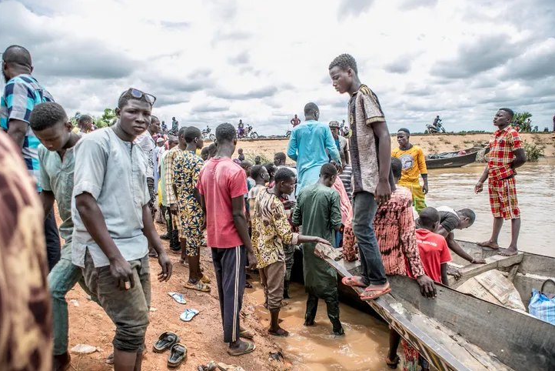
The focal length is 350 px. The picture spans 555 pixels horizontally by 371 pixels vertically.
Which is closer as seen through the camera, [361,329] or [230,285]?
[230,285]

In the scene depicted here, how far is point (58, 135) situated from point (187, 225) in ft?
8.17

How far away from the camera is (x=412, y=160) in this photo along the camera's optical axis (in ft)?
19.4

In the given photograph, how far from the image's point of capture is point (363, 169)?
2.81 m

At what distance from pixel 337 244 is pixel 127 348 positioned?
372 centimetres

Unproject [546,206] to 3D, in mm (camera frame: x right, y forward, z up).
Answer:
(10201, 13371, -801)

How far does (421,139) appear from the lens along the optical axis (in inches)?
1385

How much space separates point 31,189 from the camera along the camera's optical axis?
0.61 metres

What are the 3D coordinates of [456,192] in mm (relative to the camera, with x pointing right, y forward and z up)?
(8625, 16975, -315)

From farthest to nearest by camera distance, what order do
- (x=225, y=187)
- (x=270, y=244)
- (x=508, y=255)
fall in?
(x=508, y=255)
(x=270, y=244)
(x=225, y=187)

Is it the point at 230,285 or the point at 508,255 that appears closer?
the point at 230,285

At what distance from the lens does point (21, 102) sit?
2637 millimetres

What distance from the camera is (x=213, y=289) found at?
481 centimetres

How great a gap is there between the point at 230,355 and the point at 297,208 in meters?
1.83

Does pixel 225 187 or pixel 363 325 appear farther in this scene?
pixel 363 325

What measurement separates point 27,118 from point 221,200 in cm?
161

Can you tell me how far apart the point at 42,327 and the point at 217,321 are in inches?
139

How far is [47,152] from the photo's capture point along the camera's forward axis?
244cm

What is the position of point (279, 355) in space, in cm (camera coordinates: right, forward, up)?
(2, 360, -174)

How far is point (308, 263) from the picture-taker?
4246 millimetres

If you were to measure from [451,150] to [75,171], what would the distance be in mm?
36554

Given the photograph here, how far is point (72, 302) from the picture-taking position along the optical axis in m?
3.36

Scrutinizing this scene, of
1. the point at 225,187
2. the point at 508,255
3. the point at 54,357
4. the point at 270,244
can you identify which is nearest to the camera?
the point at 54,357
